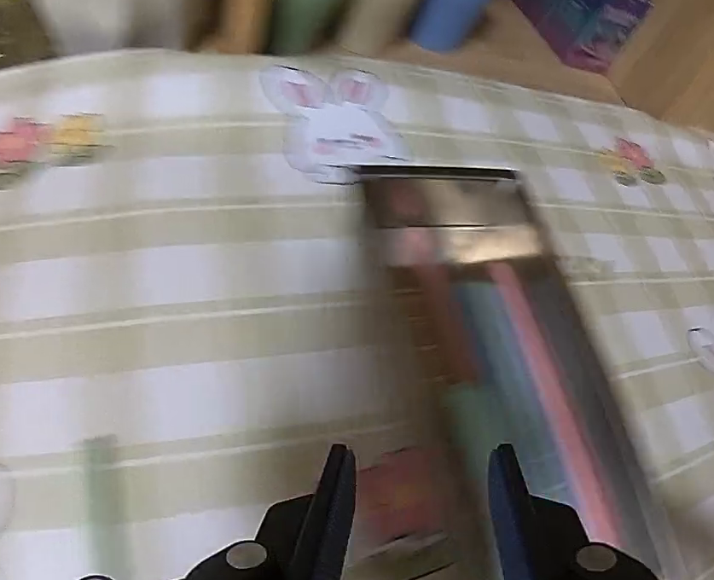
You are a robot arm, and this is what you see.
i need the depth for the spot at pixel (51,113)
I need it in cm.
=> roughly 26.9 centimeters
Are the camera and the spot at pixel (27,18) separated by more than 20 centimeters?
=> yes
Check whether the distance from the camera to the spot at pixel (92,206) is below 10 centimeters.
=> no
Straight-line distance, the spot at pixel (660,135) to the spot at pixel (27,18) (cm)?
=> roughly 61.2 centimeters
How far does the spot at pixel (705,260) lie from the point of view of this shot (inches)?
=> roughly 13.9 inches
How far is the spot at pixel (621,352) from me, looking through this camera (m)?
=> roughly 0.274 meters
